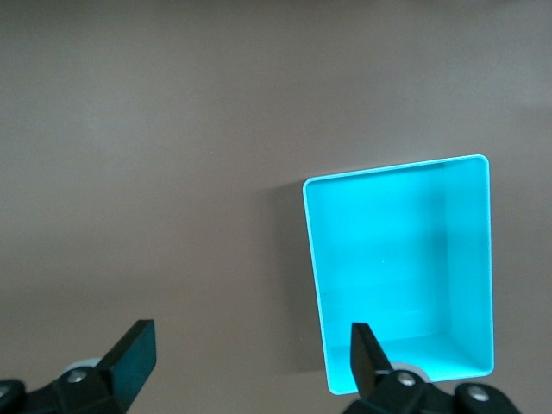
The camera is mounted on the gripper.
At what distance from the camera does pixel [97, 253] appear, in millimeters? 550mm from the camera.
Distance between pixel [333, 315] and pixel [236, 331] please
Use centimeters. That's roughly 17cm.
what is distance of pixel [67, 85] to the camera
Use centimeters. 50cm, roughly.
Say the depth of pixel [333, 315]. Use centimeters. Looks like 57cm.
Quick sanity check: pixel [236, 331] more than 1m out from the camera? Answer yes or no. No.
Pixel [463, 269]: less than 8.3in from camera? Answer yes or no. No.
